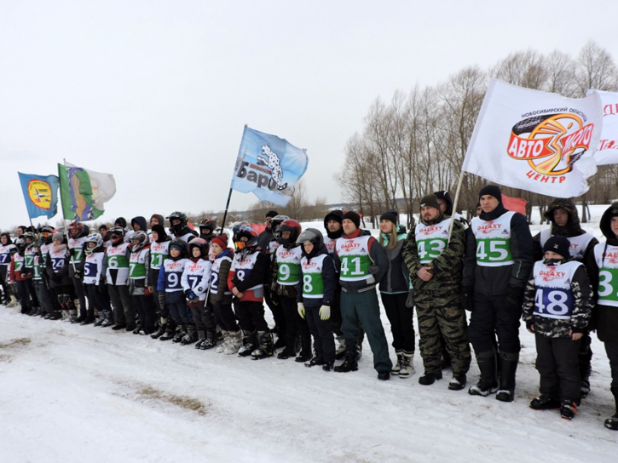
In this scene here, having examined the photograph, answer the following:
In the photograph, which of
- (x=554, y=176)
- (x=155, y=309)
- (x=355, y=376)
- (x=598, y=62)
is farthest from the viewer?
(x=598, y=62)

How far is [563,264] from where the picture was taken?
12.7 feet

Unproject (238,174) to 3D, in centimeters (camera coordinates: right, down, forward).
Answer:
(-154, -123, 749)

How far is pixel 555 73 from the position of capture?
22949mm

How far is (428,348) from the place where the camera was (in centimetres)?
479

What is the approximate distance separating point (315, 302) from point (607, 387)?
12.5ft

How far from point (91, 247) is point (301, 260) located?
6207 mm

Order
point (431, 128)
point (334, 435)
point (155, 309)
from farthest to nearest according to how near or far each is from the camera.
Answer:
point (431, 128), point (155, 309), point (334, 435)

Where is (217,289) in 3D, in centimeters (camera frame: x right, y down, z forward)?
(-166, 106, 626)

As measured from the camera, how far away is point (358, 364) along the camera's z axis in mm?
5558

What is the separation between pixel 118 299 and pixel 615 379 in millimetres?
8955

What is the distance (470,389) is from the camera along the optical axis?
438 cm

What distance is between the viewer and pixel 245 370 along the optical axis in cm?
542

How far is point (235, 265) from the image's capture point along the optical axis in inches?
244

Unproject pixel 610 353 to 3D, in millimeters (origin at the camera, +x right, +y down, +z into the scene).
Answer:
(3135, 1273, 3715)

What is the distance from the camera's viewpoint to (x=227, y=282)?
20.5 feet

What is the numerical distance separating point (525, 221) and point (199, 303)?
214 inches

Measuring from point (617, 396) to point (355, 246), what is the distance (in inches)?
129

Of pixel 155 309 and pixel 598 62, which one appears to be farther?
pixel 598 62

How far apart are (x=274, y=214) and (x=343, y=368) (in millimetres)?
3914

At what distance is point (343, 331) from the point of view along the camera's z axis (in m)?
5.32

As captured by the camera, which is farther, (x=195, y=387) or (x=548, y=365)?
(x=195, y=387)

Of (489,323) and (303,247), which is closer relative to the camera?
(489,323)
